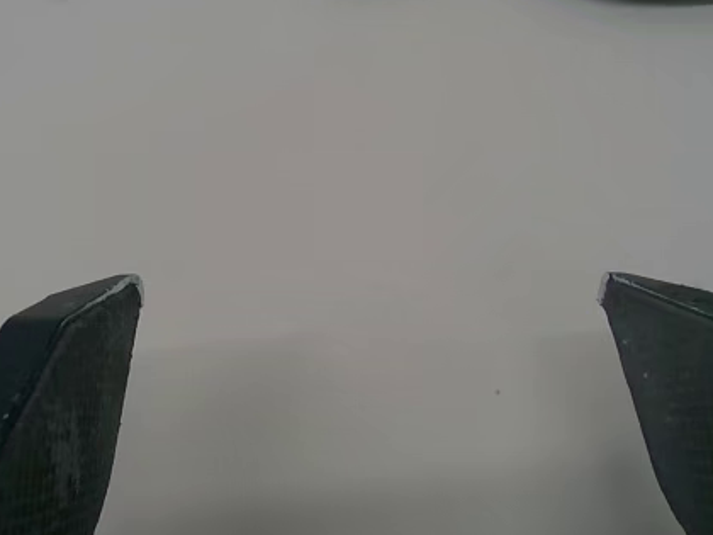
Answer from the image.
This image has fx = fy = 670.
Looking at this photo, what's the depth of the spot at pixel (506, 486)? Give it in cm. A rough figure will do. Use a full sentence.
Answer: The distance between the lens and the spot at pixel (506, 486) is 10 cm.
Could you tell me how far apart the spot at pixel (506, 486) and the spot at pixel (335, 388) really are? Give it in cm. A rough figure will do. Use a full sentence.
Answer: The distance separating the spot at pixel (506, 486) and the spot at pixel (335, 388) is roughly 3 cm.
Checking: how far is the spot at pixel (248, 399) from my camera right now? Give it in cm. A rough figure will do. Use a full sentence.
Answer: The z-distance from the camera to the spot at pixel (248, 399) is 12 cm.
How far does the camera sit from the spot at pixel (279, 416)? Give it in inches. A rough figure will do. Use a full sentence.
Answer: In this image, the depth of the spot at pixel (279, 416) is roughly 5 in.
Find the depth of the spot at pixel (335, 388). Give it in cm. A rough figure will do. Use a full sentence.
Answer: Seen from the camera, the spot at pixel (335, 388) lies at a depth of 12 cm.
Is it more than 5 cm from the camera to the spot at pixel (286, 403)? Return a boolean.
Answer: True
